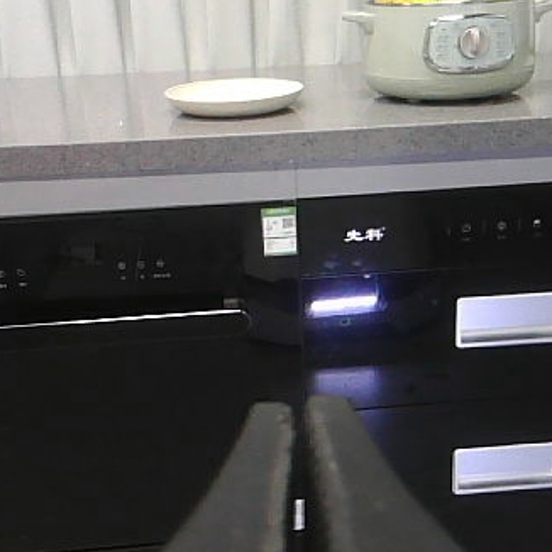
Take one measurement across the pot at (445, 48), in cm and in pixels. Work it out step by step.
Real span: about 22.4 cm
Endpoints: (367, 53), (534, 43)
Span in the image = sqrt((534 - 367)^2 + (53 - 43)^2) = 167 px
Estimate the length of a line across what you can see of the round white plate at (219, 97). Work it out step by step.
Real span: about 17.6 cm
Endpoints: (166, 97), (295, 97)
Span in the image = 295 - 166 = 129 px
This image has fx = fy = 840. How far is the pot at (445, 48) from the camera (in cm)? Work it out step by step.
Distance = focal length * real span / span in the image = 840 * 22.4 / 167 = 112.7 cm
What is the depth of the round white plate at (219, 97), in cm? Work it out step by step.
Distance = focal length * real span / span in the image = 840 * 17.6 / 129 = 114.6 cm
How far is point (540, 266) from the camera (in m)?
1.11
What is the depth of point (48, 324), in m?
1.07
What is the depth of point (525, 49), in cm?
113.1
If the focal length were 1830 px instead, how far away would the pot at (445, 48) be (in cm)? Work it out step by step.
Distance = focal length * real span / span in the image = 1830 * 22.4 / 167 = 245.5 cm
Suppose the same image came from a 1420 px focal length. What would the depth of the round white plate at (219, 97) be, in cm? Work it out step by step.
Distance = focal length * real span / span in the image = 1420 * 17.6 / 129 = 193.7 cm
